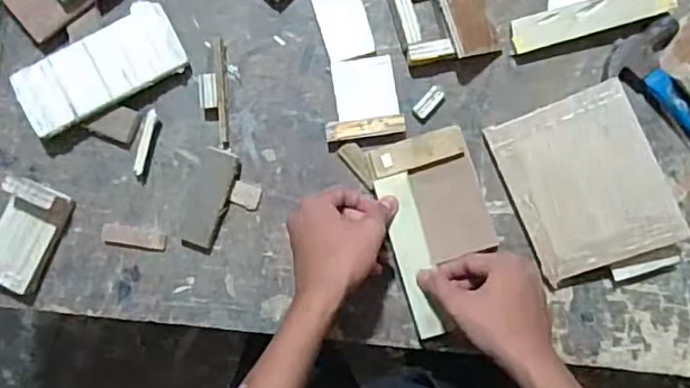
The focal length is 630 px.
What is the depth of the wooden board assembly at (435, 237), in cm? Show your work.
Opposite edges: (392, 143), (448, 331)
Physical size ≈ 18.9 cm
Apparent size = √((448 - 392)² + (331 - 143)²) = 196 px
Depth = focal length · physical size / apparent size = 630 · 18.9 / 196 = 60.8 cm
